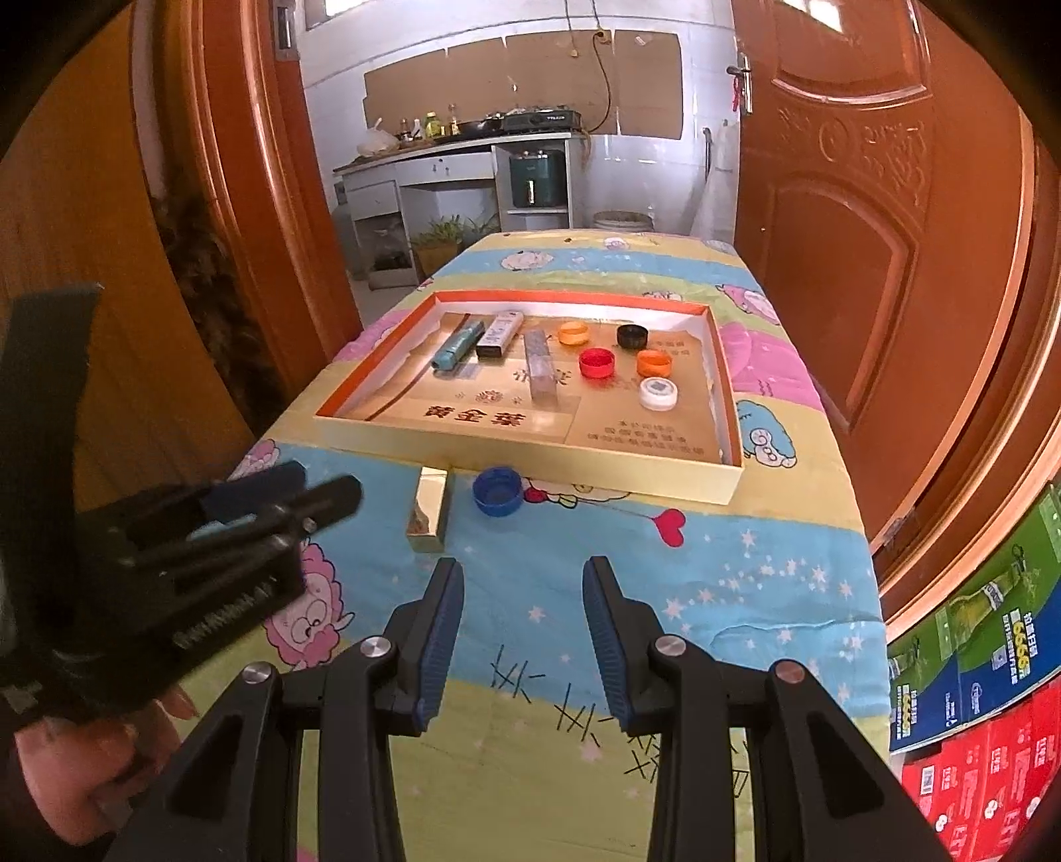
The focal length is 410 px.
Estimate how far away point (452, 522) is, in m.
0.244
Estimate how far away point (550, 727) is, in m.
0.157
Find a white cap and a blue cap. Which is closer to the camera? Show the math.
White cap: pixel (657, 393), depth ≈ 28.9 cm
Blue cap: pixel (499, 486), depth ≈ 25.2 cm
Compare the depths: 25.2 < 28.9
Closer: blue cap
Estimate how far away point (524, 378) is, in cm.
34.0
